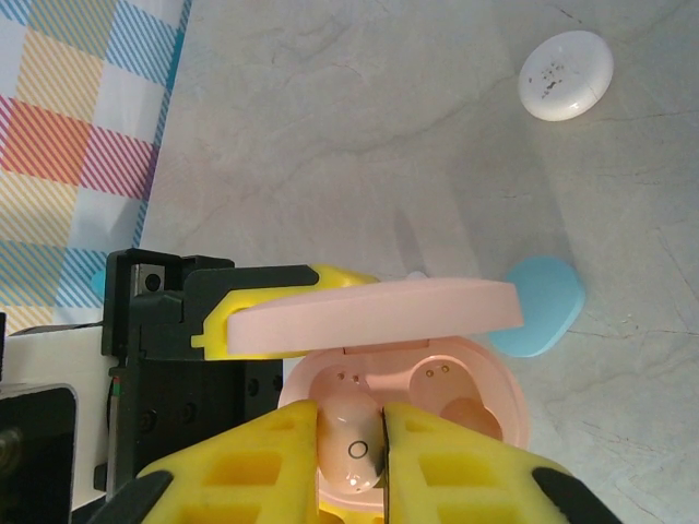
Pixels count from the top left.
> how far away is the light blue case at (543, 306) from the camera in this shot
0.228 metres
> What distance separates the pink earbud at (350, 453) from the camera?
0.083 metres
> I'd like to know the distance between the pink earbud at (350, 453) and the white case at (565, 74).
0.243 metres
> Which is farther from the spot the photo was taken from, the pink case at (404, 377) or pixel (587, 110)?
Pixel (587, 110)
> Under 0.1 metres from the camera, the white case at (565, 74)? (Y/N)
N
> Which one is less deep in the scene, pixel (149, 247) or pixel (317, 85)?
Pixel (317, 85)
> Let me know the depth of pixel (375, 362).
0.102 metres
